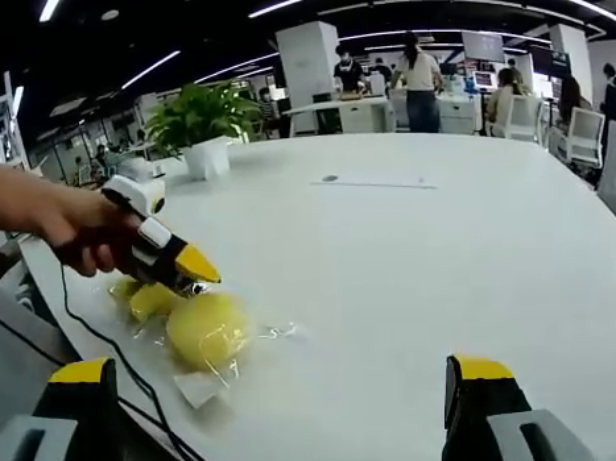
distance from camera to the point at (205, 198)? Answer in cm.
69.4 cm
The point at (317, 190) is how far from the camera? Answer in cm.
59.8 cm
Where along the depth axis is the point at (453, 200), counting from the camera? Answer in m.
0.459 m
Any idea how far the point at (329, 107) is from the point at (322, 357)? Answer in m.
3.358 m
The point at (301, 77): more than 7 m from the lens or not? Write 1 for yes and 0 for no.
0
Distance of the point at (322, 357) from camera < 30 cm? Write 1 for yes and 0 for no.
1
